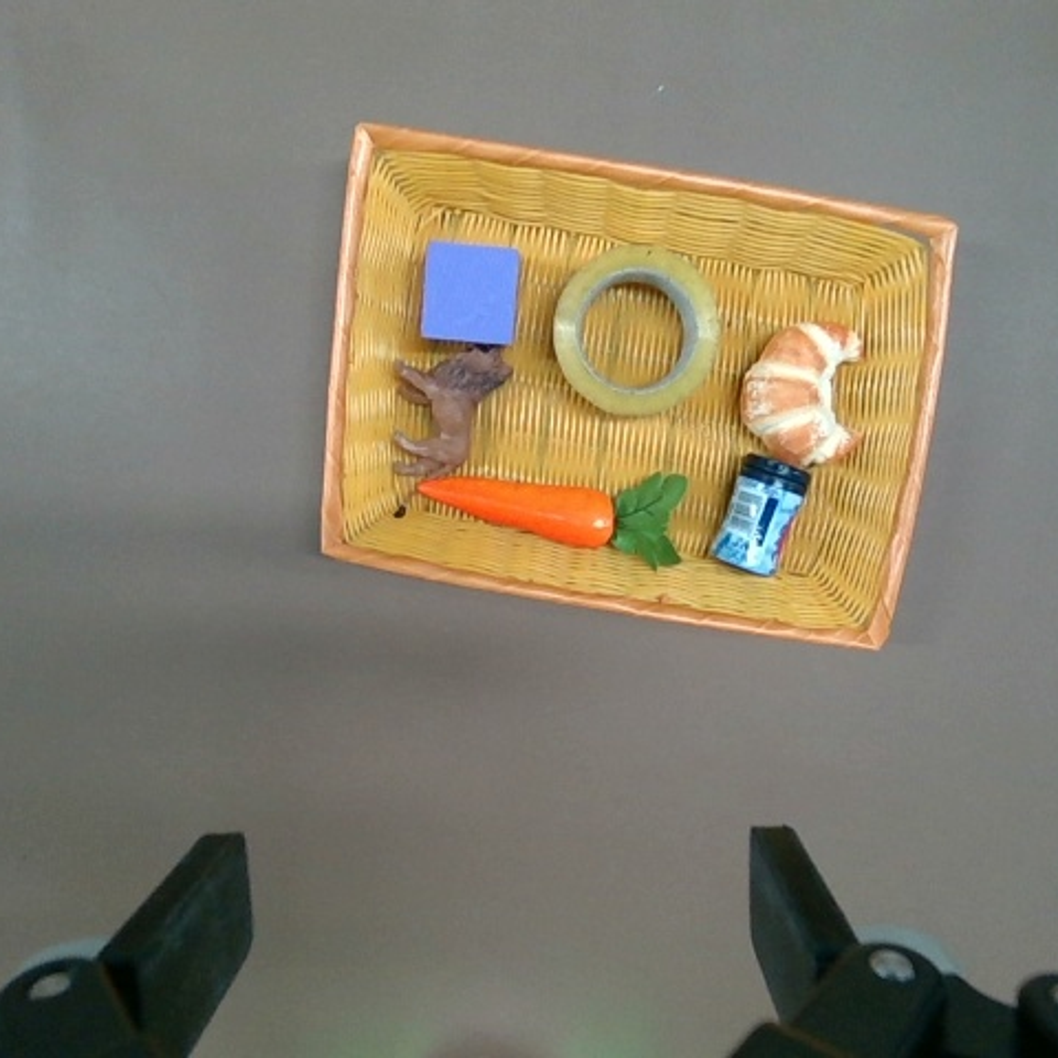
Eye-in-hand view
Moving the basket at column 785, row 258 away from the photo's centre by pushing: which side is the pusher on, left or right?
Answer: left
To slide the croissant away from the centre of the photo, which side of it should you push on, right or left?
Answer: left
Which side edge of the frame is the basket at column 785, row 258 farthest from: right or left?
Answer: left
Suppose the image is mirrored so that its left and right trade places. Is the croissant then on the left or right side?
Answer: left
